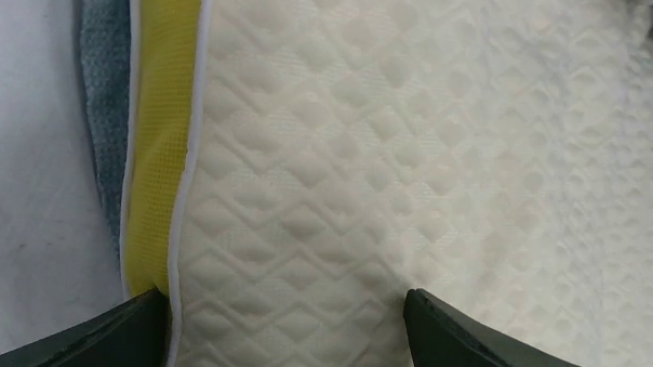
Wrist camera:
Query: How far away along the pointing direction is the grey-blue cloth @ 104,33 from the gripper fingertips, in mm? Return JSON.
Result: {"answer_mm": 61}
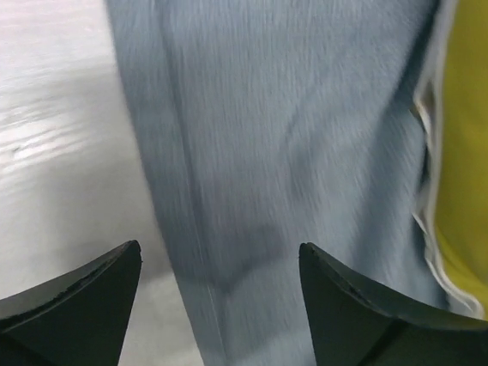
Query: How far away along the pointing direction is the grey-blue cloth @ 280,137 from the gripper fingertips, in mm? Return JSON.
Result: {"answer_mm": 58}
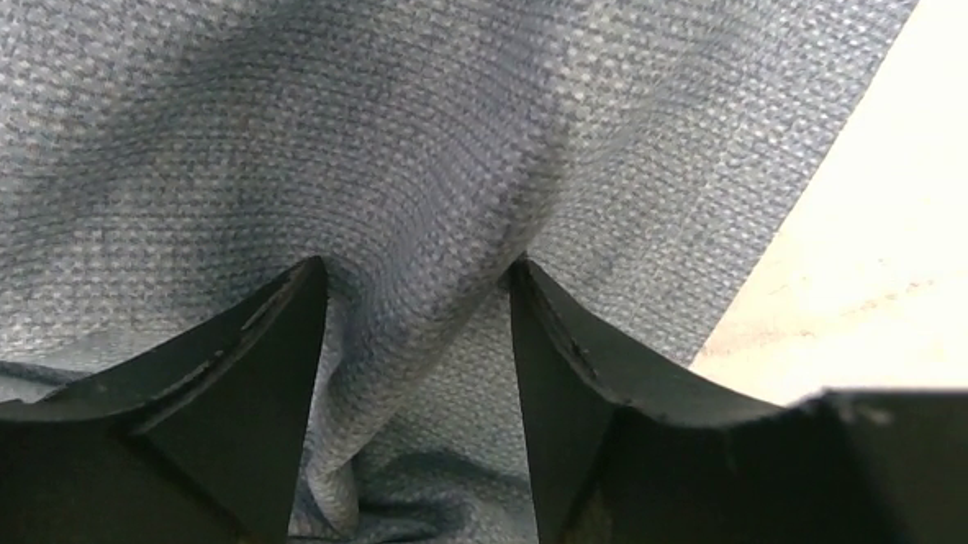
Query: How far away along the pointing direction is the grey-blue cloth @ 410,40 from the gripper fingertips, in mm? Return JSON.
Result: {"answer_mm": 18}
